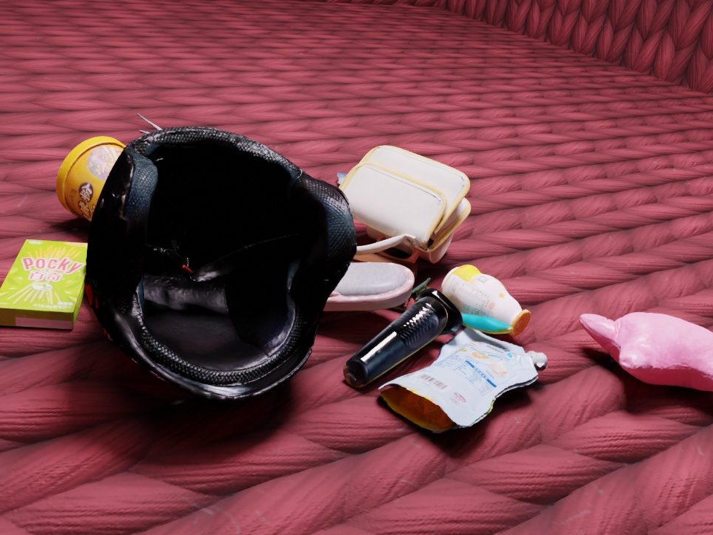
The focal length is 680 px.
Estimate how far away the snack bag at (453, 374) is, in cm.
72.2
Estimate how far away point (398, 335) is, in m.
0.722
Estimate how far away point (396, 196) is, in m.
0.884
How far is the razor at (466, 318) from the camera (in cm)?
80.6
